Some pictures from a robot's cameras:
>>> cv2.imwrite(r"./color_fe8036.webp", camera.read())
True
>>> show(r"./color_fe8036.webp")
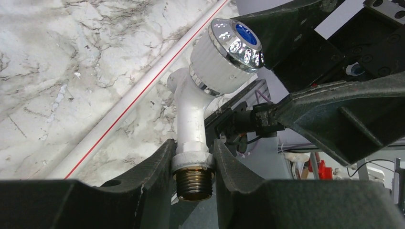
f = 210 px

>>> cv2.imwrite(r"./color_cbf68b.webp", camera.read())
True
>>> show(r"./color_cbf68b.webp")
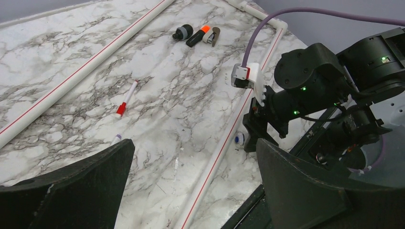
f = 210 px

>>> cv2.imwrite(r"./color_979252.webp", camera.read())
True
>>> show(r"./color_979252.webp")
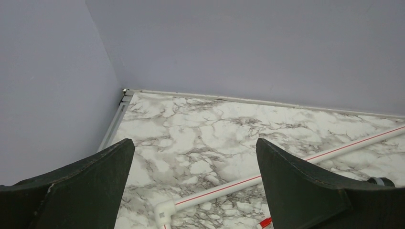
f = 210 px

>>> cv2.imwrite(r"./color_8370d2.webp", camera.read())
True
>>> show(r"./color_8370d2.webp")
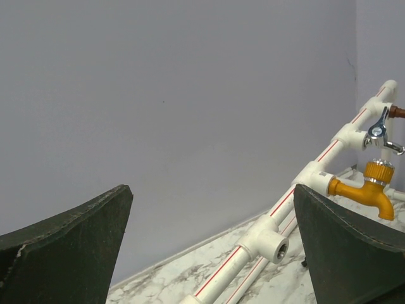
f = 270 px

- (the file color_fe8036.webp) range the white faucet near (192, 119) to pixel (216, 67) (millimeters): 37
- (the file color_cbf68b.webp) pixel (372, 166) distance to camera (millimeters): 557
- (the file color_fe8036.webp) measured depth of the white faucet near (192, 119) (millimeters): 130
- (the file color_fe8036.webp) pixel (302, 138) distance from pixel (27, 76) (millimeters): 845
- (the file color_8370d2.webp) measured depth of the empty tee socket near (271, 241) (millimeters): 350
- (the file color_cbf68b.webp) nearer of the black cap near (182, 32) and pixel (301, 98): pixel (301, 98)
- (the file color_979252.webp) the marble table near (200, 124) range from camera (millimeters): 638
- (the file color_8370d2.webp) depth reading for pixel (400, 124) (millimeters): 786
